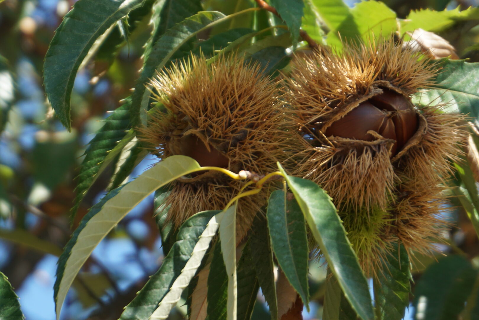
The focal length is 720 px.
the sunlit leaf at (289, 241) distance from the green serrated leaf at (102, 150) (mm) = 121
camera depth of the glossy brown nut at (359, 123) (mm) = 295
the sunlit leaf at (289, 241) distance from viewpoint (mm) = 268
the green serrated leaf at (102, 150) vs the dried brown husk at (374, 164) nearer camera = dried brown husk
pixel (273, 150) distance from lens (mm) = 305
straight-line distance pixel (273, 150) to the glossy brown nut at (359, 123) (mm) = 38
straight-line distance pixel (304, 113) to the dried brown husk at (374, 164) (mm) = 37
